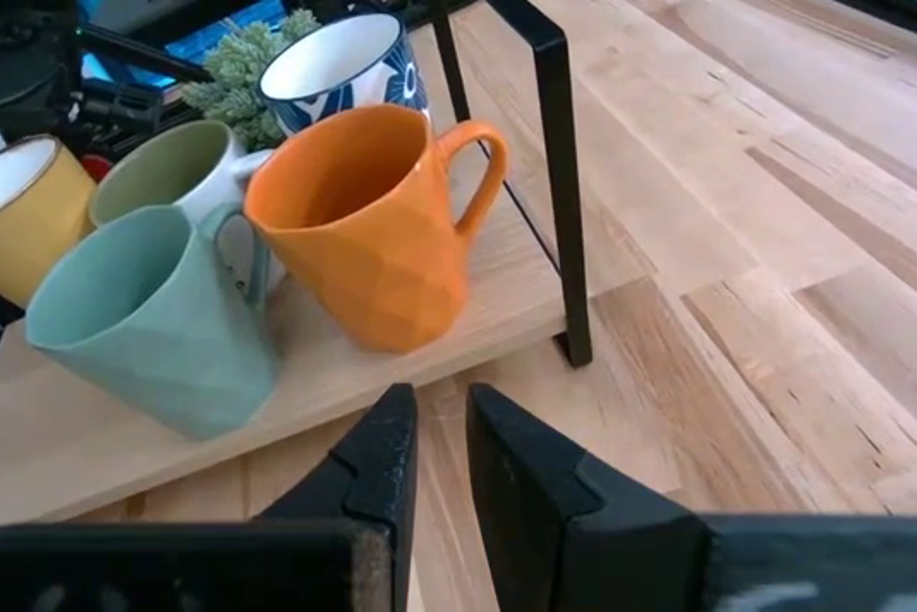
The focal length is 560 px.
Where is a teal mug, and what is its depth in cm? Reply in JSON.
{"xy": [143, 318], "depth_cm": 22.4}
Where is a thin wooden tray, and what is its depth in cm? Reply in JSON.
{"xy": [62, 452], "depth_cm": 33.1}
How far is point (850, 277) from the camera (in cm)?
27.8
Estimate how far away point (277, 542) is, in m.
0.035
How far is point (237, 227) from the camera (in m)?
0.297
